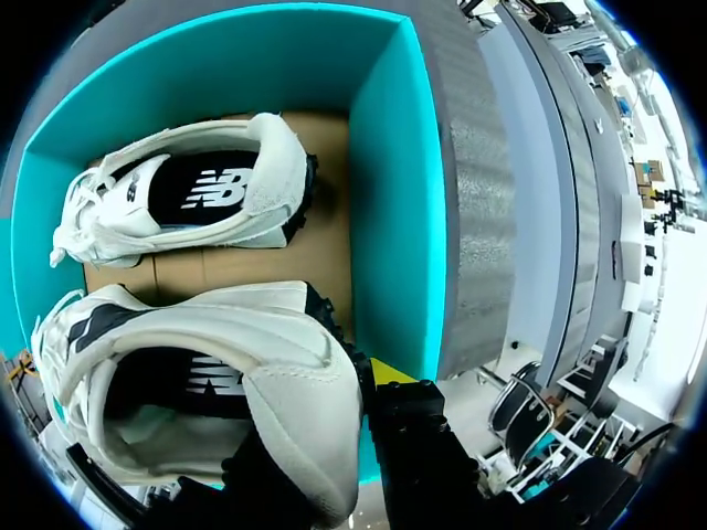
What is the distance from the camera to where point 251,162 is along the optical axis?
0.477 feet

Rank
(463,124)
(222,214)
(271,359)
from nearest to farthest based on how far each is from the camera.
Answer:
1. (271,359)
2. (222,214)
3. (463,124)

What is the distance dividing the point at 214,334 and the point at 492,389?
2068mm

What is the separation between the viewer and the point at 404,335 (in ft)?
0.392

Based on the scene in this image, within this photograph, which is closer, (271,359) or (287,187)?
(271,359)

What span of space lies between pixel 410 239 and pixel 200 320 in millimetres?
97

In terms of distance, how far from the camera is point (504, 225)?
0.907 ft

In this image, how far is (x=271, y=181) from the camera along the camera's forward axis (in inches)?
3.71

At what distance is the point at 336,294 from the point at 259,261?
80 millimetres

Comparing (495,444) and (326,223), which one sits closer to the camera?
(326,223)

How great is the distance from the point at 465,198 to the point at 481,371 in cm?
114.2

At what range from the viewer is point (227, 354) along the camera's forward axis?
6.5 cm

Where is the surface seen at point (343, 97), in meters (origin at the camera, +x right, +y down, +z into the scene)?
(-0.008, -0.158, 0.171)

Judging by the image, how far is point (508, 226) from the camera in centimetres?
27.9

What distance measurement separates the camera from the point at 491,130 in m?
0.250

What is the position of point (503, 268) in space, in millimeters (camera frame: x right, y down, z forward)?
(219, -3, 286)

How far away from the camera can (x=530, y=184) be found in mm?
482

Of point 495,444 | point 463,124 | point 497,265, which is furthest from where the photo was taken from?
point 495,444

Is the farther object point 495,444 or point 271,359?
point 495,444

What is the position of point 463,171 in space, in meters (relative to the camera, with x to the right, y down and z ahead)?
(0.138, -0.123, 0.247)

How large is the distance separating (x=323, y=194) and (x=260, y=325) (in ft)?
0.515

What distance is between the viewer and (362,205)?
0.586ft

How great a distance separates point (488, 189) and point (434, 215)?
0.795 feet
